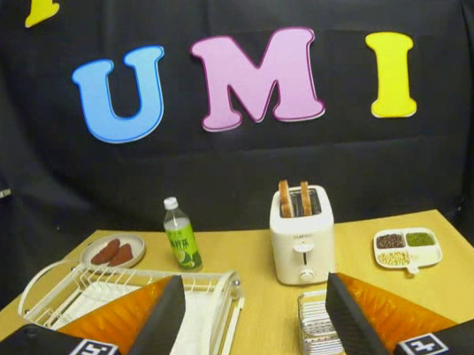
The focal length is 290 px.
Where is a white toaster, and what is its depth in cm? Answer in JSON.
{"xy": [302, 233], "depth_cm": 49.9}
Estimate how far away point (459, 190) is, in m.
0.871
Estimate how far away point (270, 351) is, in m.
0.378
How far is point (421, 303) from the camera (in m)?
0.418
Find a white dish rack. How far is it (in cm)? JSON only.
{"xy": [94, 284], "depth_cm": 56.2}
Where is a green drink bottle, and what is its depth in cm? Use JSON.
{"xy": [176, 222], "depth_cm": 59.3}
